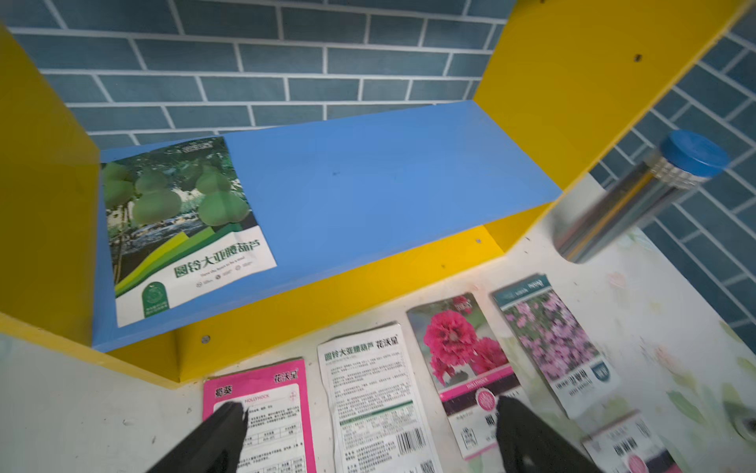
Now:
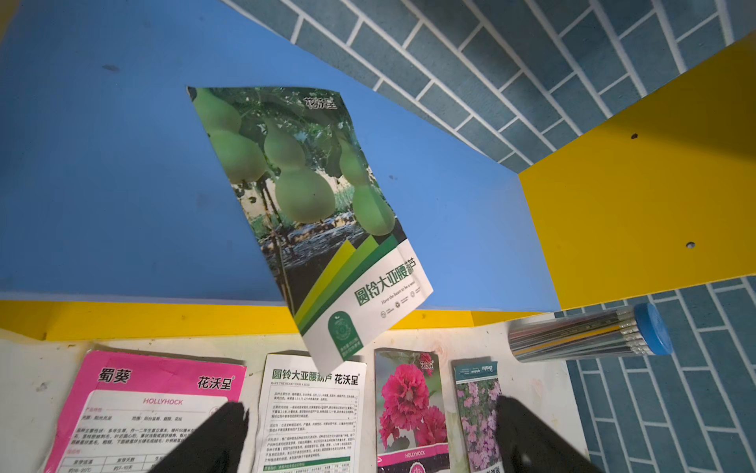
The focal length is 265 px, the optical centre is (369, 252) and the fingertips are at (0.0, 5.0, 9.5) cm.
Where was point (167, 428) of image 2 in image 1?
[265, 414]
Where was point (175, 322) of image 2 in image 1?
[246, 345]
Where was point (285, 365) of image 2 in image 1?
[332, 348]
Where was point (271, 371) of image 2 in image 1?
[323, 356]
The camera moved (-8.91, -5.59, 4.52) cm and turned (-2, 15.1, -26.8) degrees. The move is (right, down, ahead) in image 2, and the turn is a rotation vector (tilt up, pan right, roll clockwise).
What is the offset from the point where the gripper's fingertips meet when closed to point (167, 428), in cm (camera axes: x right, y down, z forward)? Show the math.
In image 1: (265, 414)
Lens distortion: small
Corrected for the turn = (265, 414) rotated by (2, -15.1, 26.8) degrees = (102, 339)
Parallax in y = 339 - 428 = -89 px
Pixels from centre = 339 - 252 = 87 px
Depth = (focal length * move down - pixels from centre * move ahead) / parallax = (265 * (-5.59) - 87 * 4.52) / (-89) = (-1481.35 - 393.24) / (-89) = -1874.59 / (-89) = 21.1 cm
Right of the camera: about -16.1 cm
Down from the camera: about 13.1 cm
From the fingertips = (right, down, depth) - fingertips = (-16.1, 13.1, 21.1) - (0.0, 5.0, 9.5) = (-16.1, 8.1, 11.6) cm
Would the fingertips close on that exact spot? no
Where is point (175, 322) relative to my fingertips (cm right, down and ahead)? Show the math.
In image 1: (246, 345)
Lens distortion: small
Corrected for the turn = (246, 345) rotated by (2, -15.1, 26.8) degrees = (115, 257)
Parallax in y = 257 - 322 = -65 px
Pixels from centre = 257 - 252 = 5 px
Depth = (focal length * move down - pixels from centre * move ahead) / parallax = (265 * (-5.59) - 5 * 4.52) / (-65) = (-1481.35 - 22.6) / (-65) = -1503.95 / (-65) = 23.1 cm
Right of the camera: about -16.9 cm
Down from the camera: about 5.6 cm
From the fingertips = (right, down, depth) - fingertips = (-16.9, 5.6, 23.1) - (0.0, 5.0, 9.5) = (-16.9, 0.6, 13.6) cm
Would the fingertips close on that exact spot? no
